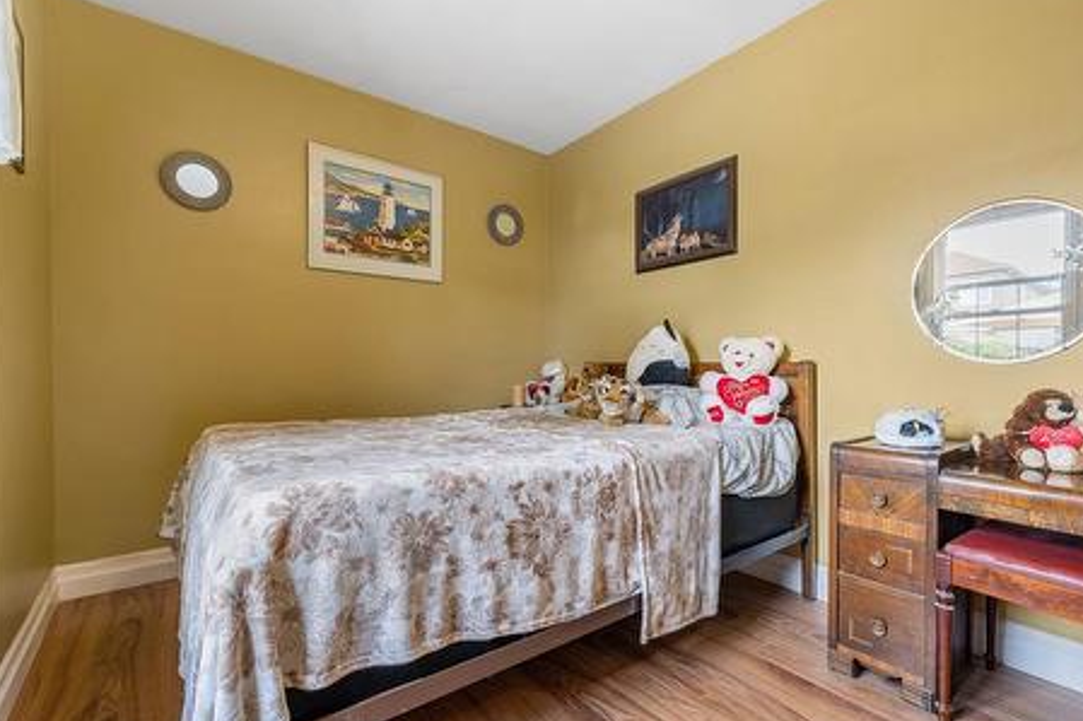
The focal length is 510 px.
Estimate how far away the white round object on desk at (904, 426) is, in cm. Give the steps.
Endpoints: (873, 428), (943, 428)
Physical size ~ 22.2 cm
Size in the image = 943 - 873 = 70 px
Depth = focal length * physical size / size in the image = 510 * 22.2 / 70 = 161.7 cm
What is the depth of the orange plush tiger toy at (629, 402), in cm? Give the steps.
Endpoints: (591, 383), (667, 422)
Physical size ~ 37.9 cm
Size in the image = sqrt((667 - 591)**2 + (422 - 383)**2) = 85 px
Depth = focal length * physical size / size in the image = 510 * 37.9 / 85 = 227.4 cm
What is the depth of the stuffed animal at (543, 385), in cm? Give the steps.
Endpoints: (547, 360), (547, 406)
Physical size ~ 27.0 cm
Size in the image = 406 - 360 = 46 px
Depth = focal length * physical size / size in the image = 510 * 27.0 / 46 = 299.3 cm
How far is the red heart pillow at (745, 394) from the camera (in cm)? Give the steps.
Endpoints: (716, 391), (769, 391)
Physical size ~ 23.1 cm
Size in the image = 769 - 716 = 53 px
Depth = focal length * physical size / size in the image = 510 * 23.1 / 53 = 222.3 cm
